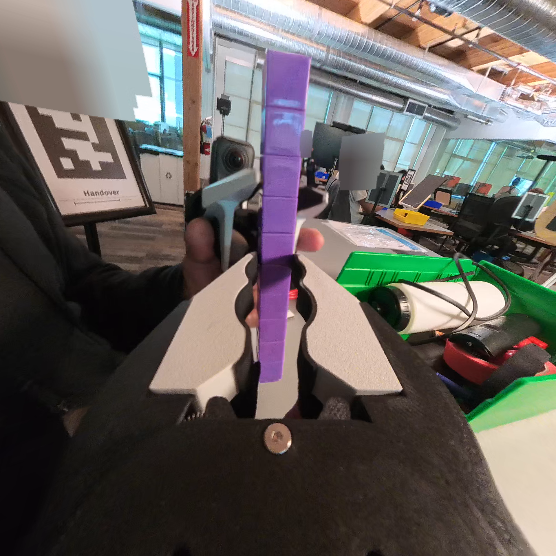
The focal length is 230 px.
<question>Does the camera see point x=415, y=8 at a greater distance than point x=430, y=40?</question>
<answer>nope</answer>
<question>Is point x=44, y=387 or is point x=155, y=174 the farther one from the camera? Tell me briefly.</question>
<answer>point x=155, y=174</answer>
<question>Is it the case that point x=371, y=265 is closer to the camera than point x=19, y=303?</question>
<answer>nope</answer>
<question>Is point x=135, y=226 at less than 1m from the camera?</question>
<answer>nope</answer>
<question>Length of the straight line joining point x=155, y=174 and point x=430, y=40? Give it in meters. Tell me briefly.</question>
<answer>Estimated: 5.01m.</answer>
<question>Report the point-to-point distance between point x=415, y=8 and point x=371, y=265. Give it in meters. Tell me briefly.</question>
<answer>Somewhere around 5.16m.</answer>
